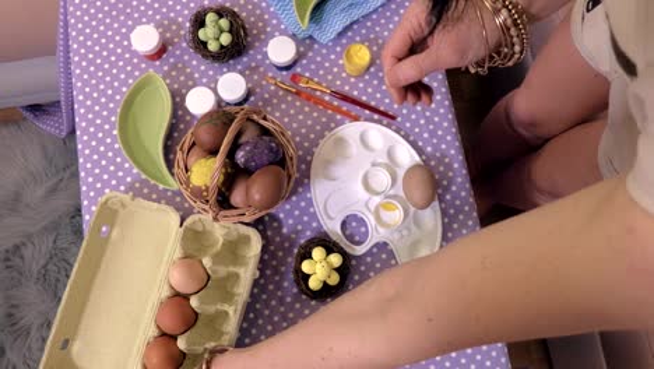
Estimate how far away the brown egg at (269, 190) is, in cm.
64.9
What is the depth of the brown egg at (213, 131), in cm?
66.8
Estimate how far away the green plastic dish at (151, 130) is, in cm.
75.9
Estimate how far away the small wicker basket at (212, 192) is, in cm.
67.6
